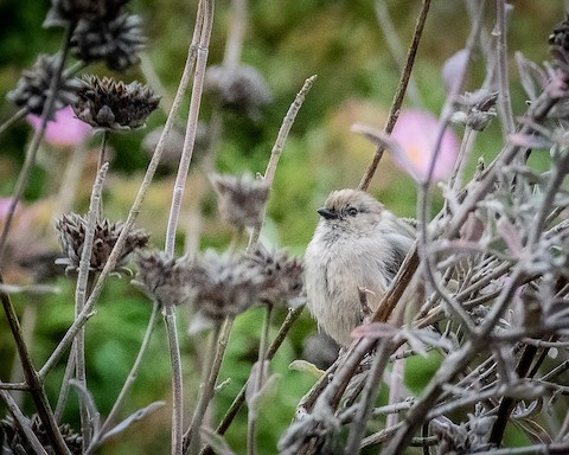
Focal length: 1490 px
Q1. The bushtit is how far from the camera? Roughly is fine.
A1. Approx. 65 cm.

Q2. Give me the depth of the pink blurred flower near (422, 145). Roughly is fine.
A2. Approx. 82 cm.

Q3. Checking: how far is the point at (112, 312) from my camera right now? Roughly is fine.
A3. Approx. 78 cm.

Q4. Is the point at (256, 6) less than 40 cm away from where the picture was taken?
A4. No.

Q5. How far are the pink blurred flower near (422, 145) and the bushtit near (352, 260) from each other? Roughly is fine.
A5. Approx. 19 cm.

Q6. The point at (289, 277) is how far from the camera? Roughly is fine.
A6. Approx. 35 cm.

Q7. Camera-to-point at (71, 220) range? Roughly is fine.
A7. Approx. 40 cm.

